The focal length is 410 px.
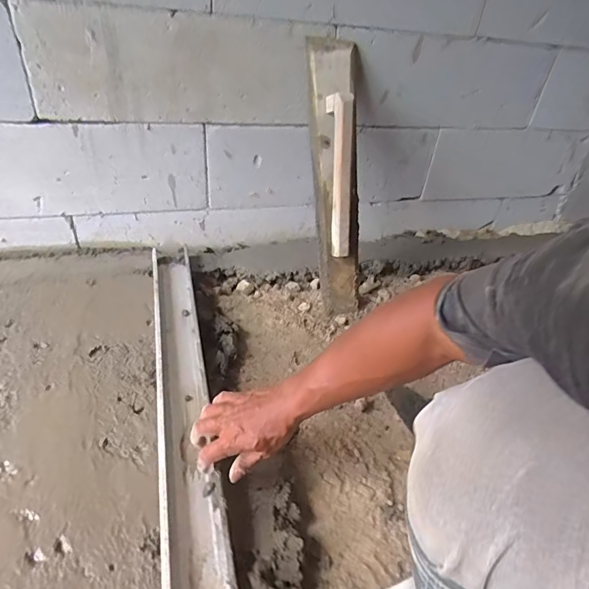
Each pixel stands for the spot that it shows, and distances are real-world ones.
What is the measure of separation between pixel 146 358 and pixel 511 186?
3.786ft

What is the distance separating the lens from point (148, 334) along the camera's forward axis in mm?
785

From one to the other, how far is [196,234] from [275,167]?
0.26 metres

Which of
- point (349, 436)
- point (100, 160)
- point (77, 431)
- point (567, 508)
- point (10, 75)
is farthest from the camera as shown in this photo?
point (100, 160)

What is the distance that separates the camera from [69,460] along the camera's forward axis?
0.57m

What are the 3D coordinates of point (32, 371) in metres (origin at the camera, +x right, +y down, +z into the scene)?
(-0.440, 0.129, 0.695)

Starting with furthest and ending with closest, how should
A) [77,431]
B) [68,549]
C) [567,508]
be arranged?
[77,431] > [68,549] > [567,508]

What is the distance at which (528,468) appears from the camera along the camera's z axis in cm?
17.9

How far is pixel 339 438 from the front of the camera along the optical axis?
2.234 ft

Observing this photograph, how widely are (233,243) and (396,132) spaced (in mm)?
504

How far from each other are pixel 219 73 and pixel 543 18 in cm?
72.2

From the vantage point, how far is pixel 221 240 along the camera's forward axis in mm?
1077

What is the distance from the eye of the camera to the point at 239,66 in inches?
33.35

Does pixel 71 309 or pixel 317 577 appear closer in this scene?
pixel 317 577

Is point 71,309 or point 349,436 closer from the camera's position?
point 349,436

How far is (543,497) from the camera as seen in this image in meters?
0.17

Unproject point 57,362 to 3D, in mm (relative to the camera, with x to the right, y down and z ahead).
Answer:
(-409, 118, 715)

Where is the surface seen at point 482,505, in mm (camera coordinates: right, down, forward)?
(86, 96, 189)

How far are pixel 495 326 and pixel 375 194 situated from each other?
95.2 centimetres

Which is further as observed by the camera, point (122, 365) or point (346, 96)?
point (346, 96)

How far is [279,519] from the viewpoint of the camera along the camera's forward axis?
54.2cm

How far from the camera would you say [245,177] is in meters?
1.00

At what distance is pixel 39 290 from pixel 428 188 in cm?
100.8
